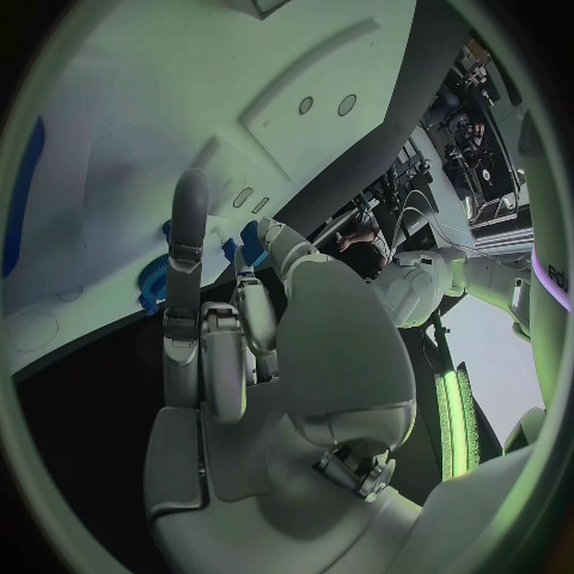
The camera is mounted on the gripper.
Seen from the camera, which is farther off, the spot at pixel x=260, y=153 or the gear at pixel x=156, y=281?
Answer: the gear at pixel x=156, y=281
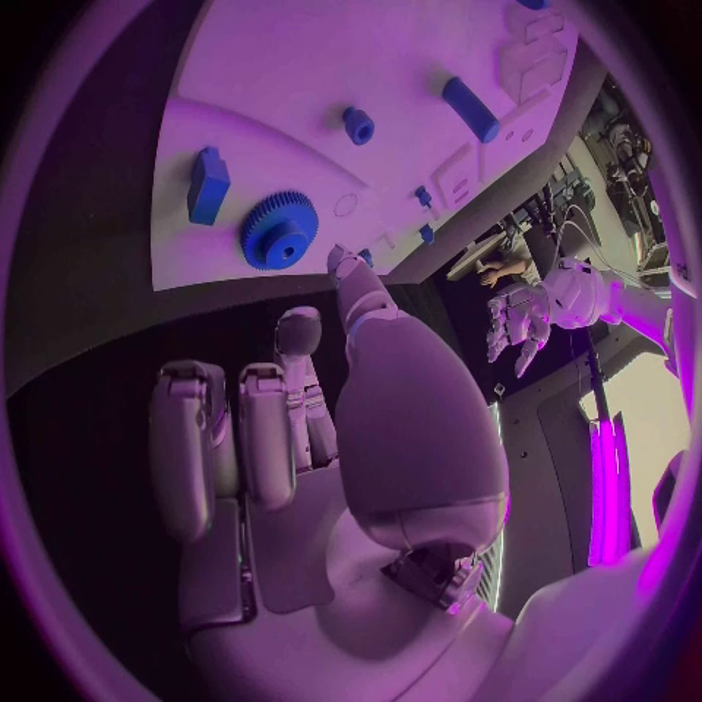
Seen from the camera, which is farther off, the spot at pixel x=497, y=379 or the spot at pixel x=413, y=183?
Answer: the spot at pixel x=497, y=379
